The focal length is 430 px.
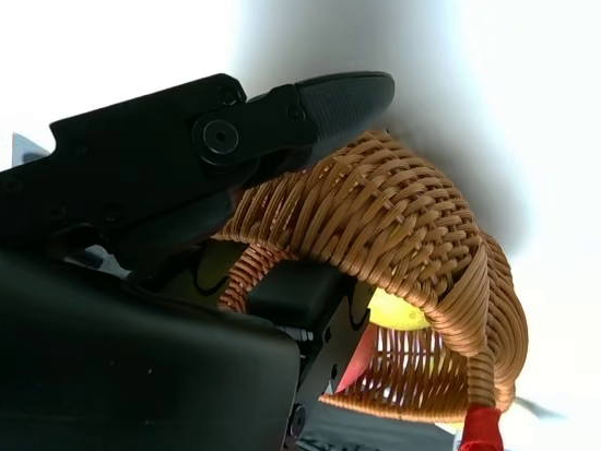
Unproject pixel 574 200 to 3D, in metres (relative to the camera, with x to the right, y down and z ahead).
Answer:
(0.131, -0.012, 0.205)

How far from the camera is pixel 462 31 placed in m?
0.16

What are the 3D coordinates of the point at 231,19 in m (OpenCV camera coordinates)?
(-0.030, -0.090, 0.186)

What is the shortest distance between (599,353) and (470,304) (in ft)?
0.83

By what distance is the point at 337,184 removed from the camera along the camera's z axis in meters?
0.13

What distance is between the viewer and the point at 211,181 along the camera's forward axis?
80 millimetres

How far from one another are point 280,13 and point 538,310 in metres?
0.26

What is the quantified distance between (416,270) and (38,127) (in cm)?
31.5

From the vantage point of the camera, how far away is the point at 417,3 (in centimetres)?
15.4

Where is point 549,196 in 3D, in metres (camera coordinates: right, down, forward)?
(0.121, -0.014, 0.208)

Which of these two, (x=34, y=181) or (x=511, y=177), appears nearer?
(x=34, y=181)

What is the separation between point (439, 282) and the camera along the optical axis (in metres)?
0.14

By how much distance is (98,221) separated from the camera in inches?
2.82

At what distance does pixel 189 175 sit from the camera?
7.8 cm

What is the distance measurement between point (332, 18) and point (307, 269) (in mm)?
105

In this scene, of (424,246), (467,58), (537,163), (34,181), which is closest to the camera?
(34,181)

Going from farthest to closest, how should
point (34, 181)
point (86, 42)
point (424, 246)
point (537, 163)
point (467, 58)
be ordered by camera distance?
point (86, 42) → point (537, 163) → point (467, 58) → point (424, 246) → point (34, 181)

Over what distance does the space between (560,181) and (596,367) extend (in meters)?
0.22

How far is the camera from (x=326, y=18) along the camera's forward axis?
6.72 inches

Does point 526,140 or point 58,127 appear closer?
point 58,127

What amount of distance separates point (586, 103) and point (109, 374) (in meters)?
0.18

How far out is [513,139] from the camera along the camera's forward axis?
188 mm

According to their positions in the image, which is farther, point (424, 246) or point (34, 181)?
point (424, 246)
